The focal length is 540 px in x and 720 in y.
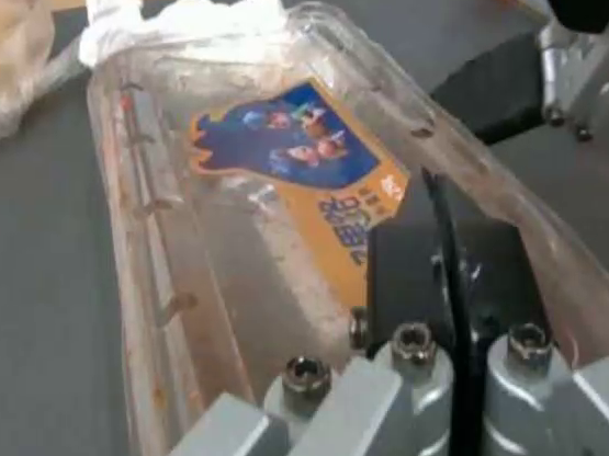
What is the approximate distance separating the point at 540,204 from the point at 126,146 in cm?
16.9

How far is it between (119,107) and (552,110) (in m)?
0.18

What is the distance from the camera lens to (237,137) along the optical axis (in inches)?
9.23

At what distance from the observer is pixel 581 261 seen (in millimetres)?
178

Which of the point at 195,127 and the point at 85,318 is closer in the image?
the point at 85,318

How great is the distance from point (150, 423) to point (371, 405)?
0.08 metres

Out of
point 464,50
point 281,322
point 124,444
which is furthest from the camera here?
point 464,50

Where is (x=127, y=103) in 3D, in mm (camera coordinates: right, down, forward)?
(-76, -41, 247)

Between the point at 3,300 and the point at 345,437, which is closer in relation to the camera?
the point at 345,437

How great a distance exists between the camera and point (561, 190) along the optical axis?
207mm

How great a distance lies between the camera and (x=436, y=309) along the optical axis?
0.10 metres

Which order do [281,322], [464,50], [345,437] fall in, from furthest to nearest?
[464,50], [281,322], [345,437]

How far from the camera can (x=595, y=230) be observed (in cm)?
18.8

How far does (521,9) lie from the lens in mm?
350

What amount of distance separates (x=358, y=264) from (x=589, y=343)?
7.7cm

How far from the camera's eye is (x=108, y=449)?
0.471ft

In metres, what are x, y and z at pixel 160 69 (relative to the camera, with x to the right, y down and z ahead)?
(-0.066, -0.056, 0.260)

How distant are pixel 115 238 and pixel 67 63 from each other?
104mm

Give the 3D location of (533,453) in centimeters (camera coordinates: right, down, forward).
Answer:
(4.0, 2.9, 8.8)

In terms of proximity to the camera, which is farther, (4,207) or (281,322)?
(4,207)

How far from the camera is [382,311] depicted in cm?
10.4

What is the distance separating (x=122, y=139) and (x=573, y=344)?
184mm

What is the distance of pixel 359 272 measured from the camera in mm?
179
